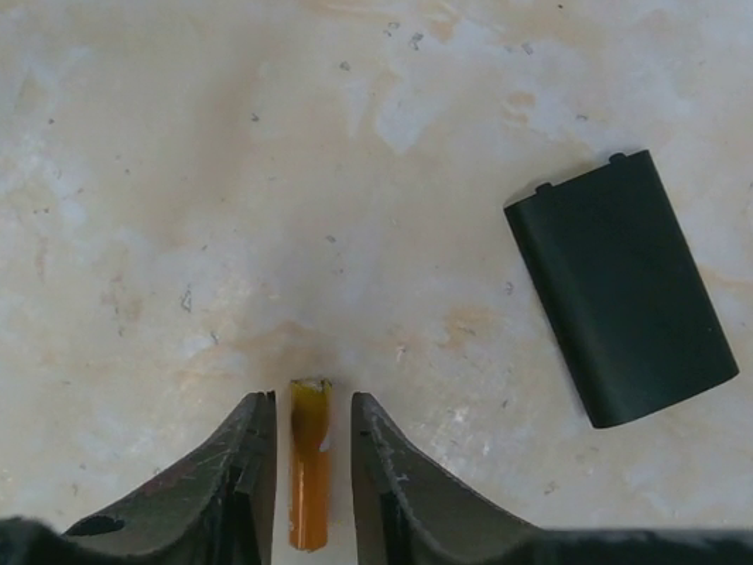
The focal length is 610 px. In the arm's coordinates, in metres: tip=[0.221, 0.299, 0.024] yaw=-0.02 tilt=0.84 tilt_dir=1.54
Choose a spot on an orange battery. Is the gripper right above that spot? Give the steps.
Orange battery: at (307, 390)
Where the gripper would land: (310, 400)
Offset right in the image ≈ -0.001 m
Offset up in the image ≈ 0.003 m
Image right, in the arm's axes = (cos(yaw), sin(yaw)) = (cos(-0.02), sin(-0.02)) = (1.000, -0.020)
Image up, in the arm's axes = (-sin(yaw), cos(yaw)) = (0.020, 1.000)
Move = offset right * image right + offset up * image up = -0.001 * (1.000, -0.020) + 0.003 * (0.020, 1.000) = (-0.001, 0.003) m
New position = tip + move = (0.221, 0.299) + (-0.001, 0.003) = (0.220, 0.302) m
Distance to move = sqrt((-0.001)^2 + 0.003^2) = 0.003 m
Lined up (within 0.02 m)? 0.003 < 0.02, so yes
